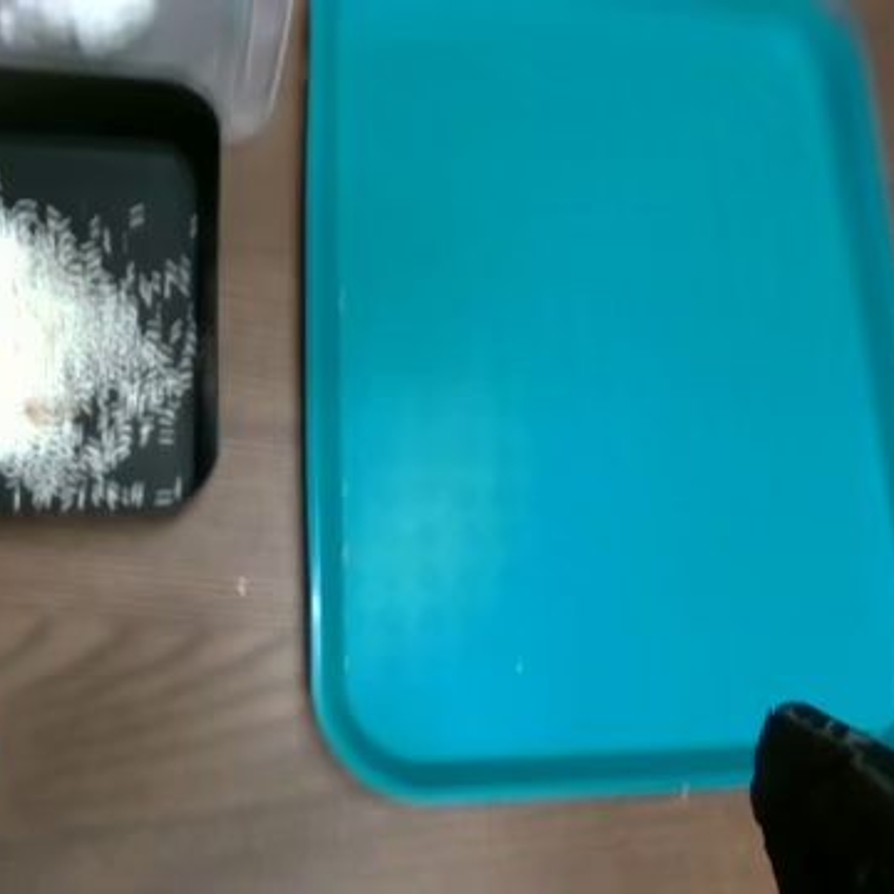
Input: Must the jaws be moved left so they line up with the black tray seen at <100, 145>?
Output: yes
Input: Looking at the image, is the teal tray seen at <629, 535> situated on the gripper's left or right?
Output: Right, I think.
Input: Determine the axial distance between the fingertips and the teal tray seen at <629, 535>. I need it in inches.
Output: Looks like 9.7 in.
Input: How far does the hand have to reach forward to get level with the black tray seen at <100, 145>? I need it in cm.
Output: Still 31.5 cm.
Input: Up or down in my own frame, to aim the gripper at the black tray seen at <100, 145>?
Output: Go up.
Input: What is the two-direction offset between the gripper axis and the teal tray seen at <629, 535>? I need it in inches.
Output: The gripper should go 4.6 in to the right and 4.9 in down.
